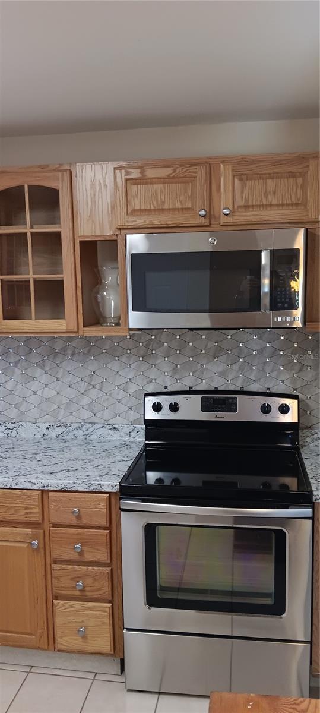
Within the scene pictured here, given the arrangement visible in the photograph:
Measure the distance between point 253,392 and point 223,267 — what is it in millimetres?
613

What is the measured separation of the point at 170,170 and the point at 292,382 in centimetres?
110

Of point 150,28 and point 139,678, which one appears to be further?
point 139,678

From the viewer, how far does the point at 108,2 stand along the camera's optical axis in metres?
1.41

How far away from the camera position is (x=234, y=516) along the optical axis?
2.03 metres

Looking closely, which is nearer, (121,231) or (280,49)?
(280,49)

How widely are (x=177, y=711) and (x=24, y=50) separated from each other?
2362mm

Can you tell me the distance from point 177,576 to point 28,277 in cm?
140

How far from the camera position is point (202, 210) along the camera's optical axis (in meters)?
2.22

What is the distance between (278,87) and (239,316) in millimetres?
862

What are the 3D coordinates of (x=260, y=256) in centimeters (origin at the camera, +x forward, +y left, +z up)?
(217, -40, 39)

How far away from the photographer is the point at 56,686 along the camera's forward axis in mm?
2232

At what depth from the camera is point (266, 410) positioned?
245 cm

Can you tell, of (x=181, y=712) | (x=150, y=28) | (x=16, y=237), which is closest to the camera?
(x=150, y=28)

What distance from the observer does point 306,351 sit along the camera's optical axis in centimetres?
253

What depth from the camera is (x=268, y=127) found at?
246 centimetres

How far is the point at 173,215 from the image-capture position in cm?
227

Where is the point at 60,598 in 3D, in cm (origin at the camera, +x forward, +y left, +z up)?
(224, 40, -98)

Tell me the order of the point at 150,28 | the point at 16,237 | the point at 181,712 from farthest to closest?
the point at 16,237, the point at 181,712, the point at 150,28

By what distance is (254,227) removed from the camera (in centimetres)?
223

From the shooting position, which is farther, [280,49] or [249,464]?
[249,464]

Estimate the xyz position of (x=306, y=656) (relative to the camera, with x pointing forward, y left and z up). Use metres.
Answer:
(2.04, -0.54, -1.12)

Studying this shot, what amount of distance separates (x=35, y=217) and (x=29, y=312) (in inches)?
16.3
